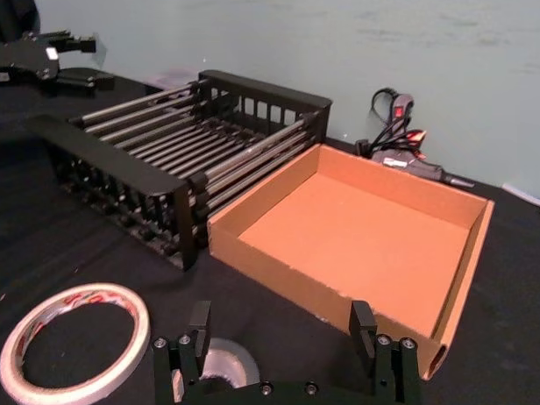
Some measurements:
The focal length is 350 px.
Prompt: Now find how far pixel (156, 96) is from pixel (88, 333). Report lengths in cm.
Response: Approximately 31 centimeters

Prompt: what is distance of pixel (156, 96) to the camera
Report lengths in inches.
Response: Approximately 18 inches

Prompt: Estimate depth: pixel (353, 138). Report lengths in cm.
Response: Approximately 53 centimeters

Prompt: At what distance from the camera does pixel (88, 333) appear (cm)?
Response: Approximately 25 centimeters

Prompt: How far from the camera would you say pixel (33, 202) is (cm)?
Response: Approximately 38 centimeters

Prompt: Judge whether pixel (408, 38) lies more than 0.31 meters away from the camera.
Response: Yes

